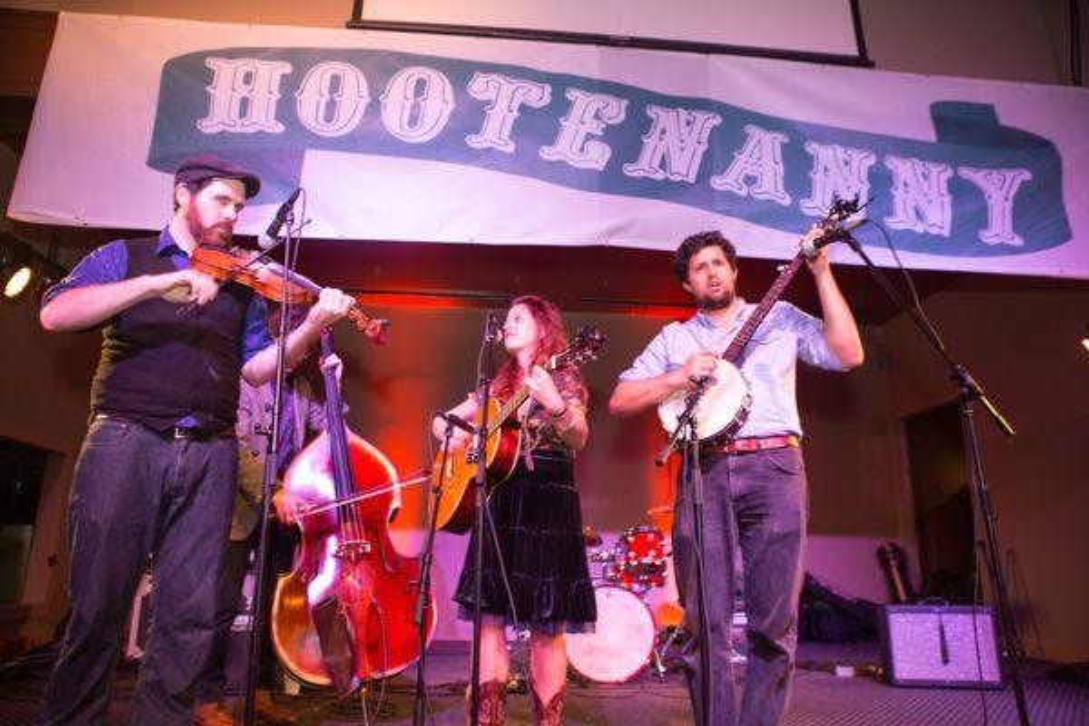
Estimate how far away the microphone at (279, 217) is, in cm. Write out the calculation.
Edge pixels: (302, 189), (259, 251)
Physical size across the line of sight ~ 25.5 cm
Apparent size = sqrt((302 - 259)**2 + (251 - 189)**2) = 75 px
Focal length ~ 710 px
Depth = focal length * physical size / apparent size = 710 * 25.5 / 75 = 241.4 cm
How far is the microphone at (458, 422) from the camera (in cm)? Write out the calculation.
Edge pixels: (434, 416), (475, 427)
Physical size across the line of sight ~ 17.0 cm
Apparent size = sqrt((475 - 434)**2 + (427 - 416)**2) = 42 px
Depth = focal length * physical size / apparent size = 710 * 17.0 / 42 = 287.4 cm
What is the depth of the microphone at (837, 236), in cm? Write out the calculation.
Edge pixels: (801, 253), (866, 217)
Physical size across the line of sight ~ 28.1 cm
Apparent size = sqrt((866 - 801)**2 + (253 - 217)**2) = 74 px
Depth = focal length * physical size / apparent size = 710 * 28.1 / 74 = 269.6 cm
